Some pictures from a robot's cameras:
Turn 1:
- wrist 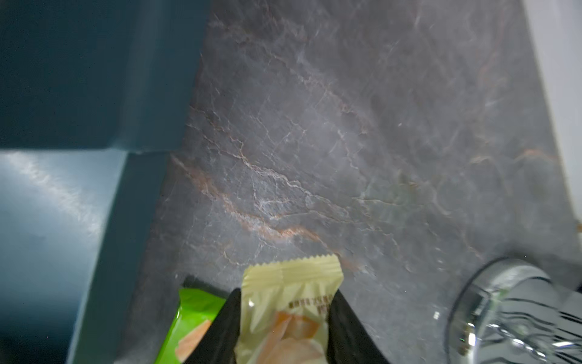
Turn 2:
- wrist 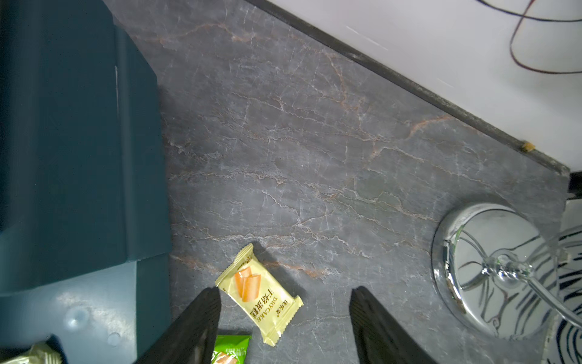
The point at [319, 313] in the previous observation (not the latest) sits 3.1 inches from the camera.
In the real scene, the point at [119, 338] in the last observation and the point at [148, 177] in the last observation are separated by 6.1 inches, point to point.
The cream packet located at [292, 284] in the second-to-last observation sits 3.0 inches from the camera.
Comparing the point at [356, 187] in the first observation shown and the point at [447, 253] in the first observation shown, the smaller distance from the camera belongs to the point at [356, 187] in the first observation shown.
